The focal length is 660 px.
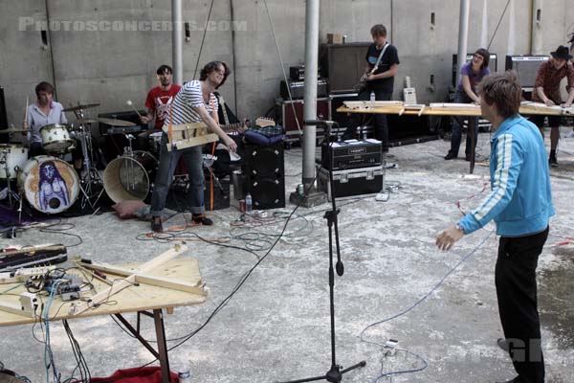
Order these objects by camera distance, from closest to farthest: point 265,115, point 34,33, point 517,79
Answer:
point 517,79 < point 34,33 < point 265,115

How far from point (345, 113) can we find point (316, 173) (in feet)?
10.2

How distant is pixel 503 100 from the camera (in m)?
3.10

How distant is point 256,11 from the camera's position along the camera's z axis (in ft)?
34.6

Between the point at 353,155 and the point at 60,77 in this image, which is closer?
the point at 353,155

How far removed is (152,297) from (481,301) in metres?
2.60

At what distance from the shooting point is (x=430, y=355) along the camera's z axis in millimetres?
3863

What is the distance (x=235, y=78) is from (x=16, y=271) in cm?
763

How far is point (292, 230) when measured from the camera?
253 inches

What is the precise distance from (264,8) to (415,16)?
9.88 ft

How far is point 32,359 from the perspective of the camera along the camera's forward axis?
3.92 metres

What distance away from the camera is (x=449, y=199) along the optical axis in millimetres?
7332

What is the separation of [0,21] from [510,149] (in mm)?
7815

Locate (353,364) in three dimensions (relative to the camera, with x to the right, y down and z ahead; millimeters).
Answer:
(380, 987, 3789)

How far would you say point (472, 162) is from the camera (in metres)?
8.43

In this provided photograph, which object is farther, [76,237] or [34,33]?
[34,33]

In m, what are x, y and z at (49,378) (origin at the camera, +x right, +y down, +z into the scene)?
(-1.33, 1.04, 3.70)

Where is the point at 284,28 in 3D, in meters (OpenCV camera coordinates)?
(-0.04, -2.67, 10.85)

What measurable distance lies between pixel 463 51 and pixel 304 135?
4167mm

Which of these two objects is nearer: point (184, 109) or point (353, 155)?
point (184, 109)

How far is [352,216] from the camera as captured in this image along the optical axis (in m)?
6.81

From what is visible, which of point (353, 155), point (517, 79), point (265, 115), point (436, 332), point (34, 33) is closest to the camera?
point (517, 79)

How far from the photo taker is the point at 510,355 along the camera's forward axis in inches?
138
